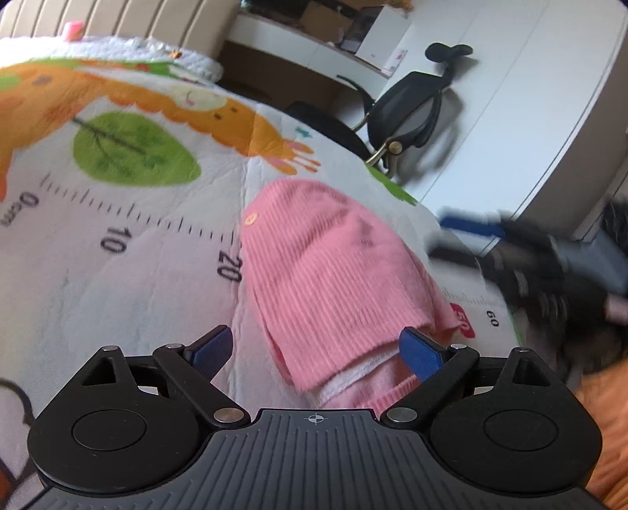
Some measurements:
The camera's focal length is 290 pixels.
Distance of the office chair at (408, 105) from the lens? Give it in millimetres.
1006 millimetres.

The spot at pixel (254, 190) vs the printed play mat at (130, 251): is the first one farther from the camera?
Yes.

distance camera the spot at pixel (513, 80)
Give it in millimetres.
744 millimetres.

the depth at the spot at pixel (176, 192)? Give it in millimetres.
267 millimetres.

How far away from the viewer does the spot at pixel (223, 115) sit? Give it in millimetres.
428 millimetres.

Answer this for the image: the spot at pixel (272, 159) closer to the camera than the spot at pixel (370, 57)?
Yes.

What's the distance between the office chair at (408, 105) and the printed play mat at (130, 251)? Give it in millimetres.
1129 millimetres.

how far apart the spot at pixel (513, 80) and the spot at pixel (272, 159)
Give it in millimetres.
982 millimetres.

